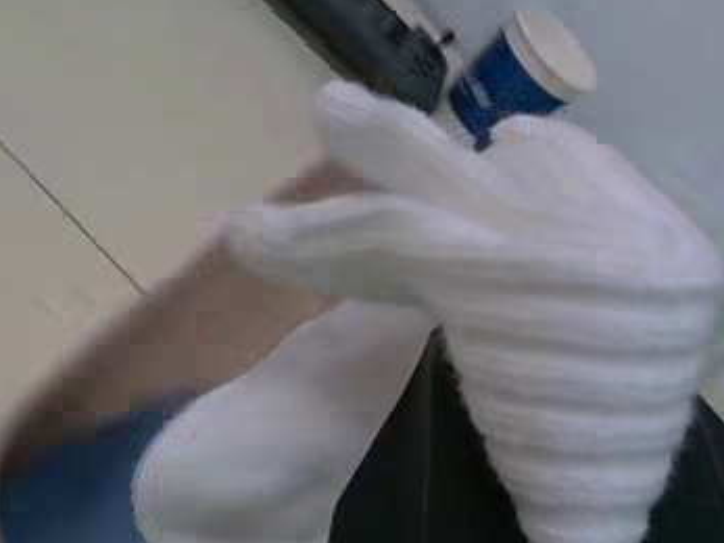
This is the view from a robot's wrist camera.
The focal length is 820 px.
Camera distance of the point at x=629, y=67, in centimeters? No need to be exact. 61
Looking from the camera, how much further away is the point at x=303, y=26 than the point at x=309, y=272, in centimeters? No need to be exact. 43
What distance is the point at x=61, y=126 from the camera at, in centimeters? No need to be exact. 36
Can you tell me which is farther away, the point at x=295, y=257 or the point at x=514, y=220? point at x=295, y=257
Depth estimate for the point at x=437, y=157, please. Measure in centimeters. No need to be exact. 7
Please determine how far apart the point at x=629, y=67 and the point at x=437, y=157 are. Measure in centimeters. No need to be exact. 59
